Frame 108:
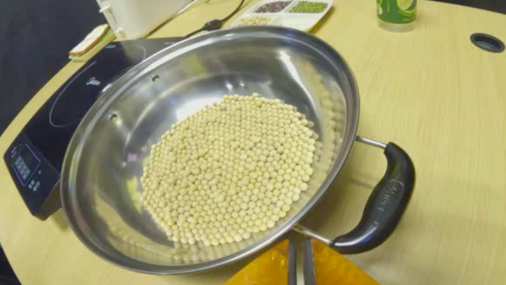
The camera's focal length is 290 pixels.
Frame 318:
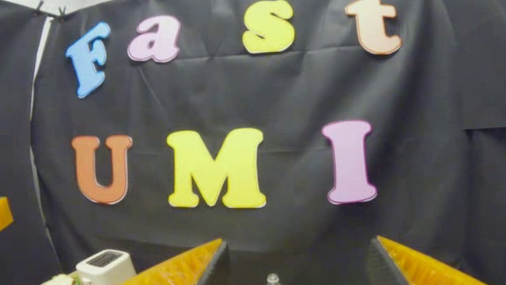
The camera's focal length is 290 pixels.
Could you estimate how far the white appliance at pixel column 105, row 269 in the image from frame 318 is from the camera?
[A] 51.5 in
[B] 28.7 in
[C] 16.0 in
B
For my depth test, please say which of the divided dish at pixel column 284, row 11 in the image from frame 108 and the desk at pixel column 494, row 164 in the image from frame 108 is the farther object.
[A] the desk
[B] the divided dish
B
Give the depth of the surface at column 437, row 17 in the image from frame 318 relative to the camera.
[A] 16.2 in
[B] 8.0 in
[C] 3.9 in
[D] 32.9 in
D
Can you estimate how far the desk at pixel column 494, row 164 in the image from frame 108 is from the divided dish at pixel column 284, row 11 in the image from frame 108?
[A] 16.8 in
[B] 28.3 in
A
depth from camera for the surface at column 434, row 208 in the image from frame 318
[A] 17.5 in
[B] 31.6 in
B
